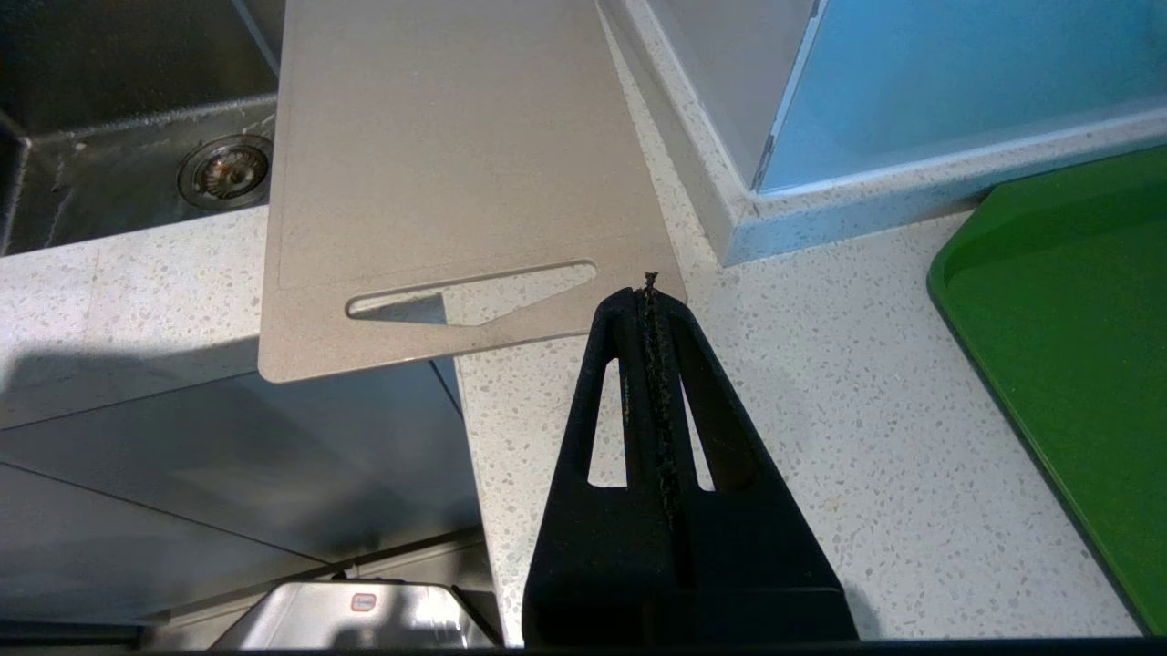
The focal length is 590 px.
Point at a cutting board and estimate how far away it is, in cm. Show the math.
Location: (459, 171)
Opposite edges: (271, 193), (636, 134)
Span in the image = sqrt((636 - 271)^2 + (193 - 134)^2) = 370 px
True span ≈ 24.9 cm
Depth = focal length * true span / span in the image = 590 * 24.9 / 370 = 39.7 cm
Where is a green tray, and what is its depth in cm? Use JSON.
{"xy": [1047, 276], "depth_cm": 36.8}
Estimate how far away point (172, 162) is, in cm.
72.2
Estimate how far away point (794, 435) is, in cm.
31.8
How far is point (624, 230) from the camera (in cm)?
37.2
